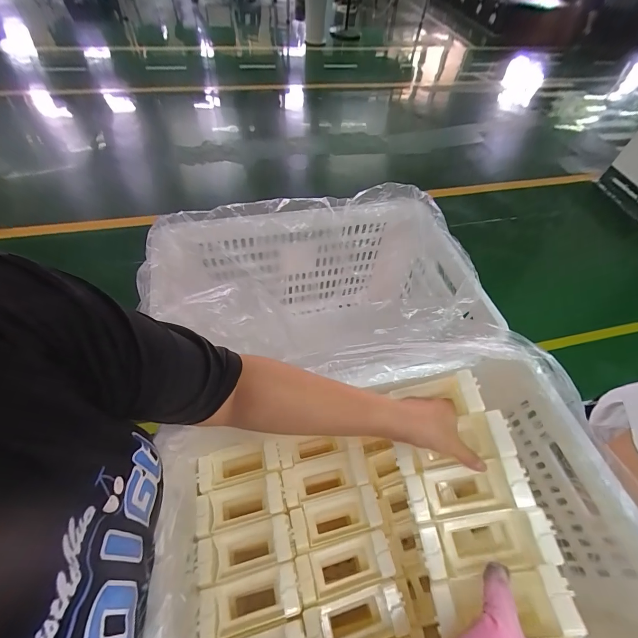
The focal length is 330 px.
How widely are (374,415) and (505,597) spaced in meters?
0.19

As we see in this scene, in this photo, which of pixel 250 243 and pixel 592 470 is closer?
pixel 592 470

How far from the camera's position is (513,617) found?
28.6 cm

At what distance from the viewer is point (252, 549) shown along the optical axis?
18.61 inches

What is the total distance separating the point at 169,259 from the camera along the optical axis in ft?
1.79

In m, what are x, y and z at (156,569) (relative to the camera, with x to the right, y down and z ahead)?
(-0.154, 0.239, 0.315)

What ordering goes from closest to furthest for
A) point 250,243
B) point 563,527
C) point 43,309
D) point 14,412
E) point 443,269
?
point 14,412
point 43,309
point 563,527
point 443,269
point 250,243

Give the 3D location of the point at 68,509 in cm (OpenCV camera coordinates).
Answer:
(-15.4, 11.7, 20.3)

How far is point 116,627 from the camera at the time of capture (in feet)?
0.72

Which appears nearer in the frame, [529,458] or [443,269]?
[529,458]

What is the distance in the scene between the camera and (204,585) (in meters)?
0.41

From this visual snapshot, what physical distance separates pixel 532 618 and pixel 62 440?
17.76 inches

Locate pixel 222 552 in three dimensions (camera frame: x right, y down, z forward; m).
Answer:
(-0.130, 0.316, 0.447)

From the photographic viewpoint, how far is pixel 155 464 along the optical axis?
0.30 m

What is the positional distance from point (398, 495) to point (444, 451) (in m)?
0.21

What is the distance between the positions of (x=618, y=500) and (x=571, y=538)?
12.1cm

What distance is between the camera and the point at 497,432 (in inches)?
14.65

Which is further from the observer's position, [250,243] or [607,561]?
[250,243]

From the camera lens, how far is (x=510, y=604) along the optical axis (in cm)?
29.6

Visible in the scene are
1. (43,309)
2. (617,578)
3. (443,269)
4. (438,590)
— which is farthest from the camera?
(443,269)

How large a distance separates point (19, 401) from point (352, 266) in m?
0.70

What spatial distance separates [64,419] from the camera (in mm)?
203

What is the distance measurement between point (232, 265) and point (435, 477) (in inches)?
20.65
